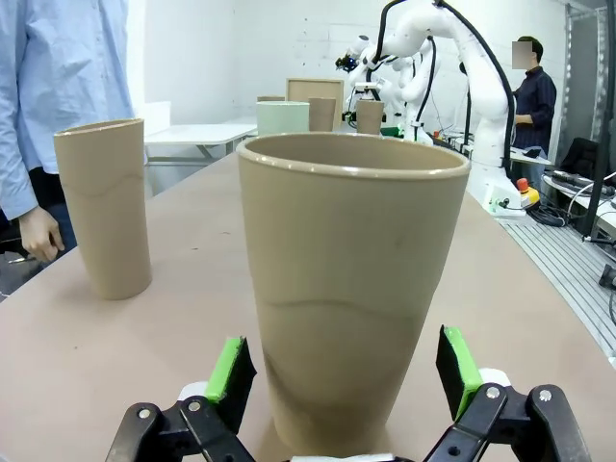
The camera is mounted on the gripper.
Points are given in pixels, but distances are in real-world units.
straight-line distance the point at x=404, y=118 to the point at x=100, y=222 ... 91 in
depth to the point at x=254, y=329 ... 11 in
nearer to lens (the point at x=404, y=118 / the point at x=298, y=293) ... The point at x=298, y=293
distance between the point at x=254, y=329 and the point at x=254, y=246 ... 7 in
